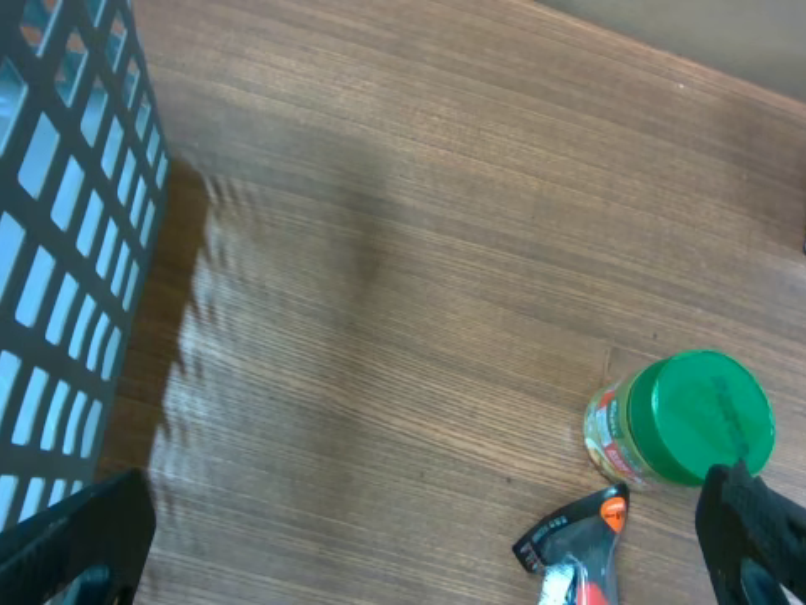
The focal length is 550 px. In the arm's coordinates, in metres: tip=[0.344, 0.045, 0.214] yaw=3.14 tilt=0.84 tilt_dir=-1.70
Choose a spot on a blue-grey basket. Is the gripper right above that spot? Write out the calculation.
Blue-grey basket: pixel (29, 158)
Spot straight below the gripper: (368, 512)
Offset right in the picture ≈ -0.118 m
Offset up in the picture ≈ 0.101 m
Picture right, in the arm's axes = (cos(yaw), sin(yaw)) = (cos(3.14), sin(3.14)) = (-1.000, 0.002)
Picture up, in the arm's axes = (-sin(yaw), cos(yaw)) = (-0.002, -1.000)
Move = offset right × picture right + offset up × picture up = -0.118 × (-1.000, 0.002) + 0.101 × (-0.002, -1.000) = (0.118, -0.101) m
Target = tip + move = (0.344, 0.045) + (0.118, -0.101) = (0.462, -0.056) m
Distance to move = √(0.118² + (-0.101)²) = 0.155 m
Lined up (within 0.02 m)? 0.155 ≥ 0.02, so no
